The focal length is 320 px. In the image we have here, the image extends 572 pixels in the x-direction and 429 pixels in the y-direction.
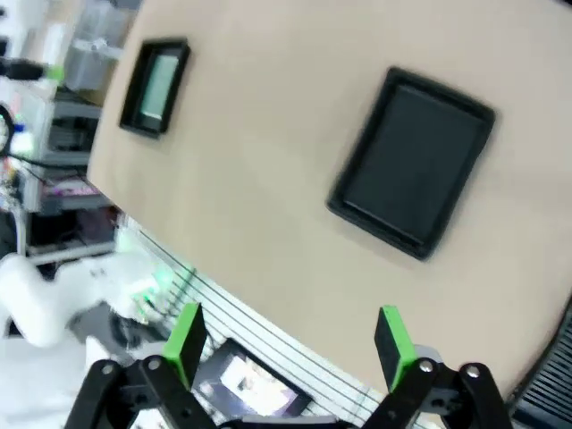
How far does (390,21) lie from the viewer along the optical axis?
34.1cm

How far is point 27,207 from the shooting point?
4.310ft

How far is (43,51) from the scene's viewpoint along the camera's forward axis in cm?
115.4

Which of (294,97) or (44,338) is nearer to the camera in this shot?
(294,97)

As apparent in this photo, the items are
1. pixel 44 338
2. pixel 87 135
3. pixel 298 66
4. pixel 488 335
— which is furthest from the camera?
pixel 87 135

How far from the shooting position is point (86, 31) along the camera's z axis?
1.318m

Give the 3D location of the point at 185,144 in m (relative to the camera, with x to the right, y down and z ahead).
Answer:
(-0.170, -0.135, 0.517)

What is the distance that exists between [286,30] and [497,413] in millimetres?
485

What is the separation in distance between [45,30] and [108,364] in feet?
6.686

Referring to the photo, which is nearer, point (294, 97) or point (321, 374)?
point (294, 97)

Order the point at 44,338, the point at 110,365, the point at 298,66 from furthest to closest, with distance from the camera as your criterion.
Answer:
the point at 44,338
the point at 298,66
the point at 110,365

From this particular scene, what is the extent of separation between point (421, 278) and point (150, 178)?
0.491 meters

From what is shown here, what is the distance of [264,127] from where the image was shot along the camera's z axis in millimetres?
443

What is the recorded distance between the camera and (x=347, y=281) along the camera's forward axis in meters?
0.409

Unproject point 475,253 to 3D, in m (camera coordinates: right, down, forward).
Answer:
(0.224, 0.035, 0.330)

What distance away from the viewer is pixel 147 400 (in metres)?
0.088

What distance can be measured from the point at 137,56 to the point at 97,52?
1.111m

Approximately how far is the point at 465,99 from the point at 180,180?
447 mm

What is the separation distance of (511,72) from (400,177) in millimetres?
198

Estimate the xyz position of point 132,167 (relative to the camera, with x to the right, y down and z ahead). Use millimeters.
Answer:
(-308, -113, 591)

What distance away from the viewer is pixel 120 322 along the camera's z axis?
2.794 ft

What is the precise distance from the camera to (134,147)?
1.919 ft

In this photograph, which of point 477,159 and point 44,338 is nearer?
point 477,159
